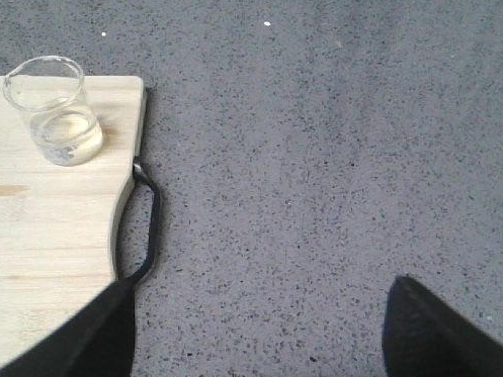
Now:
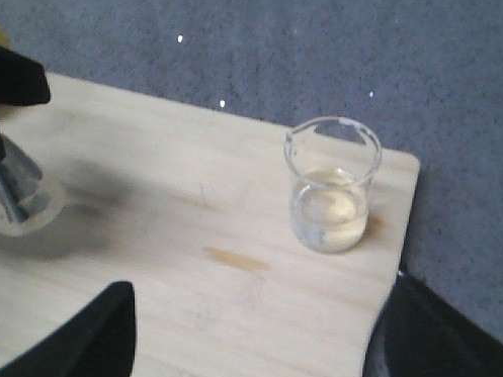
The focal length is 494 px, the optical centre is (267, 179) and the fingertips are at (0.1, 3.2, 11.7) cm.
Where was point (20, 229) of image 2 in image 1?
out of view
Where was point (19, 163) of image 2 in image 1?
out of view
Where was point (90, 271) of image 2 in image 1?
out of view
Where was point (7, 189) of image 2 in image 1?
out of view
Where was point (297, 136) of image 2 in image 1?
[14, 80]
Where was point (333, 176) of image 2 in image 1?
[60, 105]
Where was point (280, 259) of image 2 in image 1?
[36, 179]
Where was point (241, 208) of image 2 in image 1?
out of view
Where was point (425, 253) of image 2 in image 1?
[159, 146]
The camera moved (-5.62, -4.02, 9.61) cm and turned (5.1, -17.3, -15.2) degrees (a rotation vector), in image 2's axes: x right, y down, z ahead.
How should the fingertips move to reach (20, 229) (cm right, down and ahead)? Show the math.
Match in image 1: out of view, so can't triangulate
Estimated depth ≈ 26.8 cm
Right of the camera = (x - centre x) * depth / focal length = (20 - 267) * 26.8 / 494 = -13.4 cm
Down from the camera = (y - centre y) * depth / focal length = (229 - 179) * 26.8 / 494 = 2.7 cm
From the fingertips = (right, down, depth) - fingertips = (-13.4, 2.7, 26.8) - (0.1, 3.2, 11.7) = (-13.5, -0.5, 15.1) cm
If I closed now, would that point be between the fingertips? no
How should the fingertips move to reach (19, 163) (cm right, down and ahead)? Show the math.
Match in image 1: out of view, so can't triangulate
Estimated depth ≈ 25.3 cm
Right of the camera = (x - centre x) * depth / focal length = (19 - 267) * 25.3 / 494 = -12.7 cm
Down from the camera = (y - centre y) * depth / focal length = (163 - 179) * 25.3 / 494 = -0.8 cm
From the fingertips = (right, down, depth) - fingertips = (-12.7, -0.8, 25.3) - (0.1, 3.2, 11.7) = (-12.8, -4.0, 13.6) cm
If I closed now, would that point be between the fingertips? no
